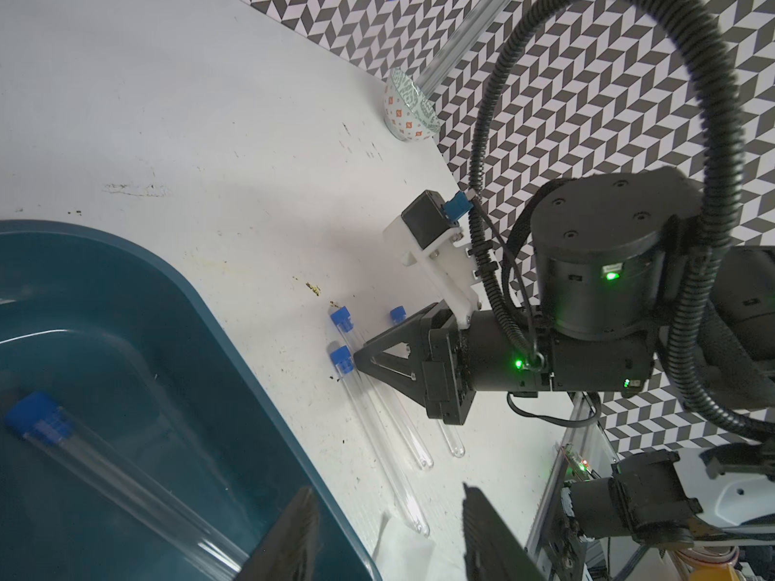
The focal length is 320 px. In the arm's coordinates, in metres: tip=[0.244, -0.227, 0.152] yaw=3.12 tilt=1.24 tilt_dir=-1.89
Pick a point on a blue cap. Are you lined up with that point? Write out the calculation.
Blue cap: pixel (38, 408)
Going straight down, the gripper lands at: (210, 530)
Error right in the image ≈ -0.092 m
Error up in the image ≈ 0.038 m
Image right, in the arm's axes = (cos(yaw), sin(yaw)) = (cos(3.12), sin(3.12)) = (-1.000, 0.022)
Image up, in the arm's axes = (-sin(yaw), cos(yaw)) = (-0.022, -1.000)
Move = error right × image right + error up × image up = -0.092 × (-1.000, 0.022) + 0.038 × (-0.022, -1.000) = (0.091, -0.040) m
Goal = tip + move = (0.244, -0.227) + (0.091, -0.040) = (0.335, -0.267) m
Length of the move = √(0.091² + (-0.040)²) = 0.099 m
Lined up (within 0.02 m)? 0.099 ≥ 0.02, so no
